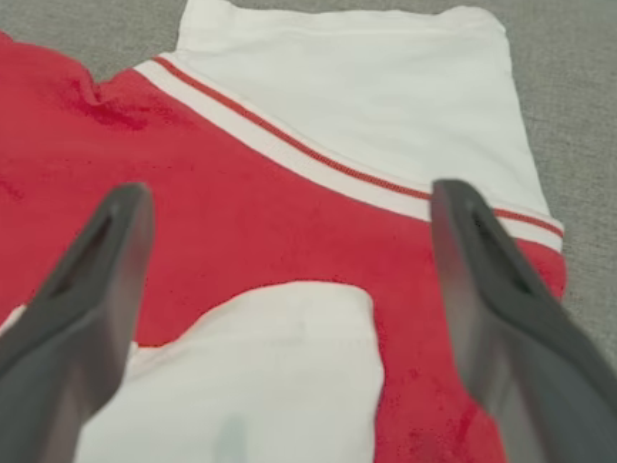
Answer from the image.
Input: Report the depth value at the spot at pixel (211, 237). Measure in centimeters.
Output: 22.9 cm
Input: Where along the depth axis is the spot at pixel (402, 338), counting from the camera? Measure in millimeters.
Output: 206 mm
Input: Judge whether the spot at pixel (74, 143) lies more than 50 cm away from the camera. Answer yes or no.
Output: no
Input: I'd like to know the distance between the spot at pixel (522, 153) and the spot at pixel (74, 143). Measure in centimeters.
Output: 16.0 cm
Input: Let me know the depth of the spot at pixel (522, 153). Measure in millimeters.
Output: 252 mm
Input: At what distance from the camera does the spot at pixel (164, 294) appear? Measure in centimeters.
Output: 21.8 cm
